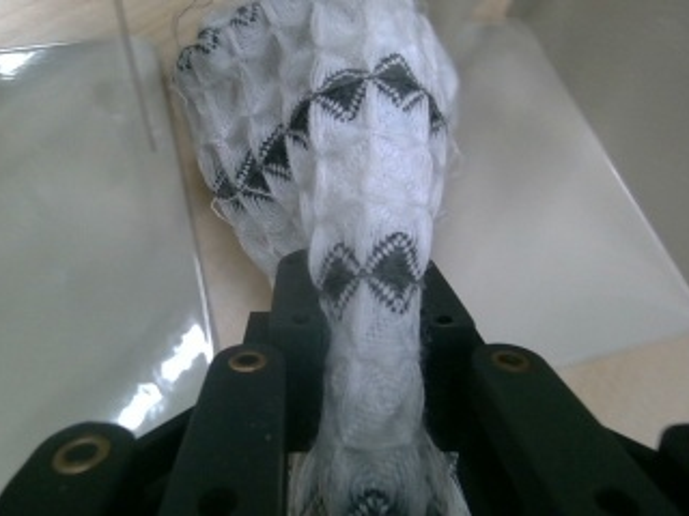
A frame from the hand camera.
Give me the direct distance from point <113, 48> to point <547, 256>. Measure in metres. Answer in a sentence.
Answer: Taking depth into account, point <113, 48> and point <547, 256> are 0.159 m apart.
please estimate depth for point <427, 314>
Measure in metres. Answer in a sentence.
Answer: In camera coordinates, point <427, 314> has a depth of 0.080 m.
depth from camera for point <113, 48>
Measure in metres. Answer in a sentence.
Answer: From where the picture was taken, point <113, 48> is about 0.154 m away.
What's the camera depth reading for point <37, 287>? Measure in metres. Answer in a sentence.
Answer: Relative to the camera, point <37, 287> sits at a depth of 0.115 m.
